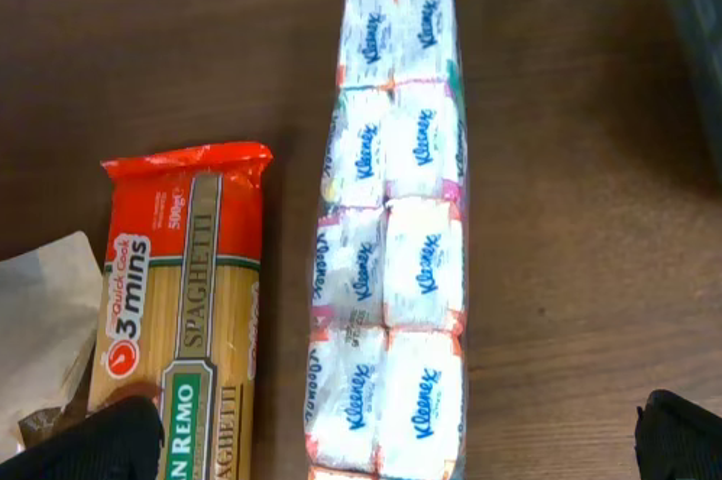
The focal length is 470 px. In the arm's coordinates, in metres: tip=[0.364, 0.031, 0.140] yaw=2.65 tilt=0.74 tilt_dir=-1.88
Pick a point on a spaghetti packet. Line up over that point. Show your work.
Spaghetti packet: at (185, 347)
Where the gripper would land: (442, 405)
Offset right in the picture ≈ -0.129 m
Offset up in the picture ≈ 0.022 m
Picture right, in the arm's axes = (cos(yaw), sin(yaw)) = (cos(2.65), sin(2.65)) = (-0.882, 0.472)
Picture up, in the arm's axes = (-sin(yaw), cos(yaw)) = (-0.472, -0.882)
Move = offset right · picture right + offset up · picture up = -0.129 · (-0.882, 0.472) + 0.022 · (-0.472, -0.882) = (0.103, -0.080) m
New position = tip + move = (0.364, 0.031) + (0.103, -0.080) = (0.467, -0.049) m
Length of the move = √(0.103² + (-0.080)²) = 0.130 m
Lined up before the move (within 0.02 m)? 0.130 ≥ 0.02, so no
